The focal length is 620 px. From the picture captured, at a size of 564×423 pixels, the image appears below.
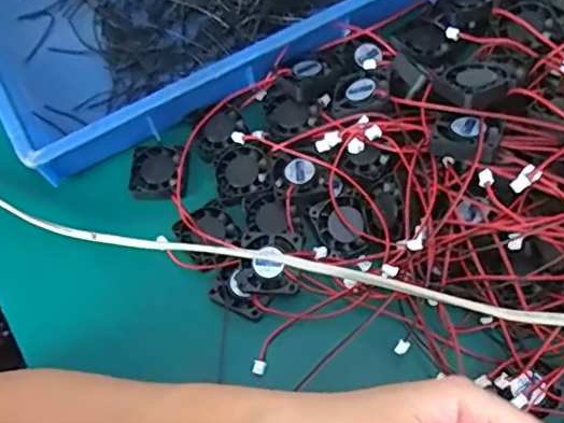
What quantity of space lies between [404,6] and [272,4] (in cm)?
10.3

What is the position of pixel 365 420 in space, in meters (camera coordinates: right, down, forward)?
(0.036, 0.089, 0.254)

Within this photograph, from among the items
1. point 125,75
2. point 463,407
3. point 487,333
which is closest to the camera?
point 463,407

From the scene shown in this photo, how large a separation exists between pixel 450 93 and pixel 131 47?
10.08 inches

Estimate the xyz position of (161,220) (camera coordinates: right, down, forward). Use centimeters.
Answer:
(-8.4, 0.7, 43.8)

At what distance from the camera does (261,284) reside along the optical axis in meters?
0.41

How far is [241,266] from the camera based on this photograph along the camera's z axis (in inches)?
16.05

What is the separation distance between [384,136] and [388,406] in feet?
0.67

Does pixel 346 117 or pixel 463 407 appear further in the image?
pixel 346 117

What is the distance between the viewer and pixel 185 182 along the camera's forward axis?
458 millimetres

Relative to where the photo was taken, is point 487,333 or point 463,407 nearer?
point 463,407

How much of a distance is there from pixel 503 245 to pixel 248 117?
0.22m

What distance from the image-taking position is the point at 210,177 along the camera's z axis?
458 mm

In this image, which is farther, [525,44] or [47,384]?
[525,44]

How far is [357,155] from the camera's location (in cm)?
41.7

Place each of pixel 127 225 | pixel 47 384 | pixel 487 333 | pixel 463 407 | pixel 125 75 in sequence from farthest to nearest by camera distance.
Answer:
pixel 125 75 > pixel 127 225 > pixel 487 333 > pixel 47 384 > pixel 463 407

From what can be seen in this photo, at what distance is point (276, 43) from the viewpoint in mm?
460

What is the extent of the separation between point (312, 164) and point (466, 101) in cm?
10.9

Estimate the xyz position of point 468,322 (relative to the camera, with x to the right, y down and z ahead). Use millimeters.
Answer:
(121, 72, 391)

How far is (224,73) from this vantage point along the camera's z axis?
45.8cm

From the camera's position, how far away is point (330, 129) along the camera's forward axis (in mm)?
429

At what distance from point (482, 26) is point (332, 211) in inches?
7.32

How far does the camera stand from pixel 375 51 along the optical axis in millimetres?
480
